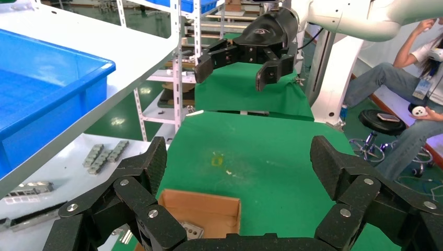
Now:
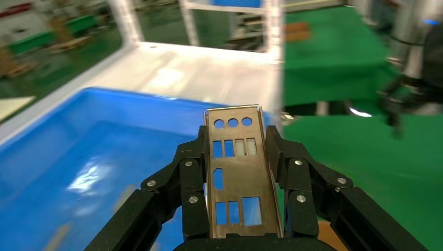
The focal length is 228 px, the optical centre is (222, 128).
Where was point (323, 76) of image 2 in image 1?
[243, 86]
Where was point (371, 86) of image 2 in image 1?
[283, 100]
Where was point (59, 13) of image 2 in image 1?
out of view
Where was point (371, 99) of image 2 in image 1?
[283, 113]
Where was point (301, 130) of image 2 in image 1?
[201, 122]
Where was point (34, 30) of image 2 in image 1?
out of view
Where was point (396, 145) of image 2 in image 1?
[276, 139]
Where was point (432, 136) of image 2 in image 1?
[304, 135]
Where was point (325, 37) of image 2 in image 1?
hidden
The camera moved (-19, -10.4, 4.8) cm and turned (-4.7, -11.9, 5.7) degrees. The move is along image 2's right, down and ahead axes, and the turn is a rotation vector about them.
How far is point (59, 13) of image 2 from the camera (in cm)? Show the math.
Same point in image 1: out of view, so can't triangulate
Estimated depth ≈ 402.2 cm
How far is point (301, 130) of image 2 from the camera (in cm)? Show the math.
Same point in image 1: (201, 122)
Lens distortion: small
With the camera's turn undone = (201, 122) rotated by (4.7, 11.9, -5.7) degrees = (247, 103)
Disparity in x = 247 - 301 = -54 px
Pixels from centre = 247 - 222 = 25 px
Depth = (focal length × move right - pixels from centre × move ahead) / disparity = (228 × (-19) - 25 × 4.8) / (-54) = (-4332 - 120) / (-54) = -4452 / (-54) = 82.4 cm
